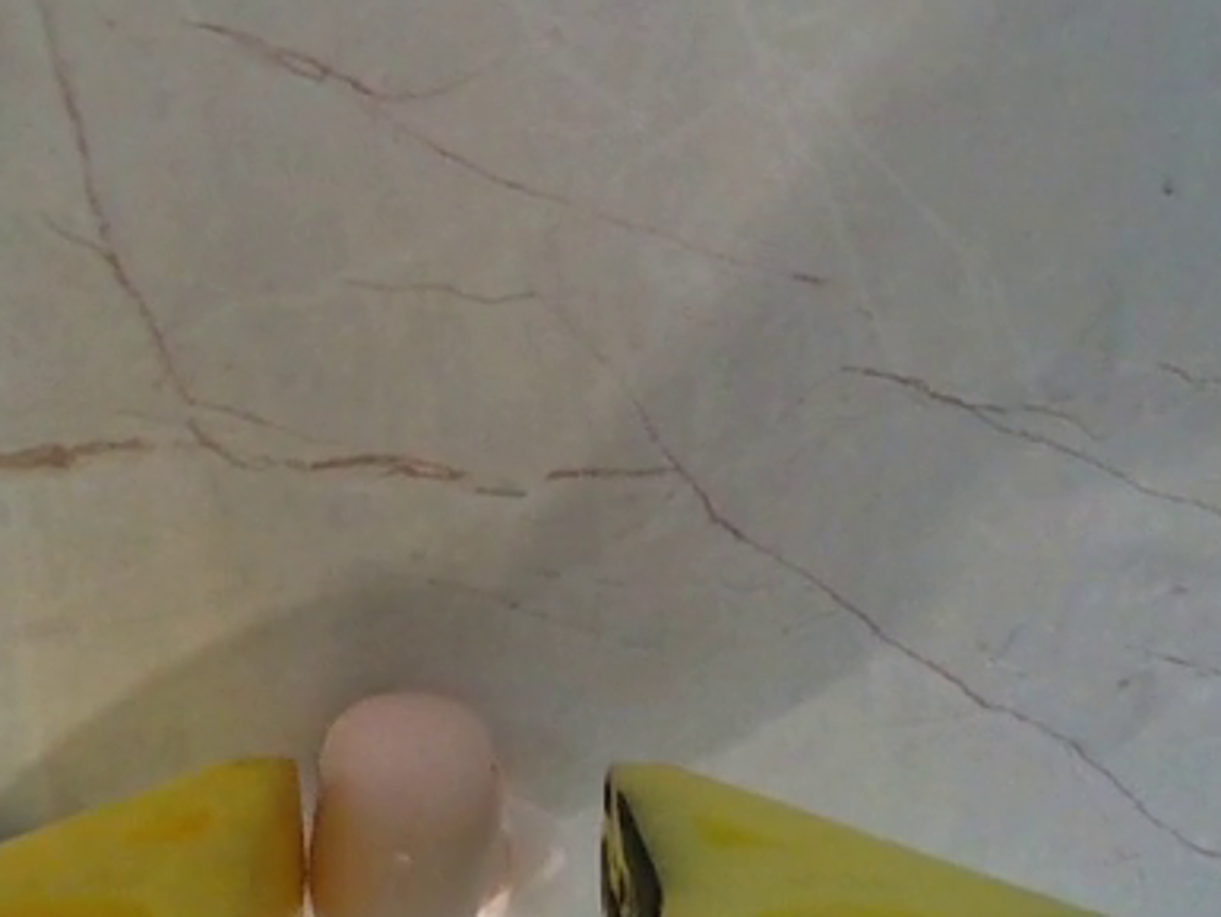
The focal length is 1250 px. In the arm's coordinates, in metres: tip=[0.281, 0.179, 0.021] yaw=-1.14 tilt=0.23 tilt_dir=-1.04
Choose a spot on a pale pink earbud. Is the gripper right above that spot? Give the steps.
Pale pink earbud: pixel (400, 814)
Where the gripper would land: (457, 827)
Error right in the picture ≈ -0.004 m
Error up in the picture ≈ 0.002 m
Picture right, in the arm's axes = (cos(yaw), sin(yaw)) = (cos(-1.14), sin(-1.14)) = (0.418, -0.909)
Picture up, in the arm's axes = (-sin(yaw), cos(yaw)) = (0.909, 0.418)
Move = error right · picture right + error up · picture up = -0.004 · (0.418, -0.909) + 0.002 · (0.909, 0.418) = (0.000, 0.004) m
Target = tip + move = (0.281, 0.179) + (0.000, 0.004) = (0.281, 0.183) m
Distance to move = √(0.000² + 0.004²) = 0.004 m
Lined up (within 0.02 m)? 0.004 < 0.02, so yes
